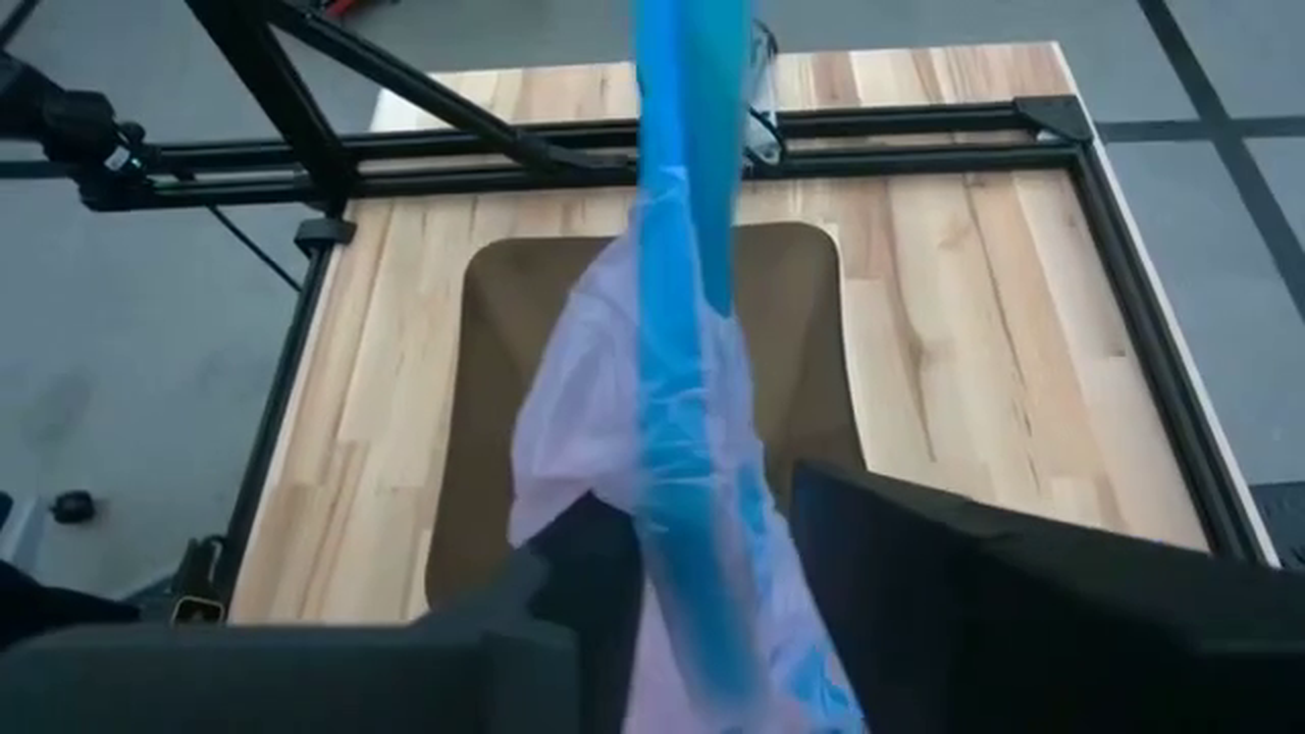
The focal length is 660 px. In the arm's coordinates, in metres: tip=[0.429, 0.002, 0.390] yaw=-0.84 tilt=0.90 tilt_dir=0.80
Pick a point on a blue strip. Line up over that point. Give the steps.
Blue strip: pixel (694, 533)
Spot straight below the gripper: (720, 483)
Offset right in the image ~ -0.004 m
Offset up in the image ~ -0.012 m
Image right, in the arm's axes = (cos(yaw), sin(yaw)) = (cos(-0.84), sin(-0.84)) = (0.667, -0.745)
Image up, in the arm's axes = (-sin(yaw), cos(yaw)) = (0.745, 0.667)
Move = offset right * image right + offset up * image up = -0.004 * (0.667, -0.745) + (-0.012) * (0.745, 0.667) = (-0.012, -0.005) m
Target = tip + move = (0.429, 0.002) + (-0.012, -0.005) = (0.417, -0.003) m
Distance to move = sqrt((-0.012)**2 + (-0.005)**2) = 0.013 m
Already lined up (within 0.02 m)? 0.013 < 0.02, so yes
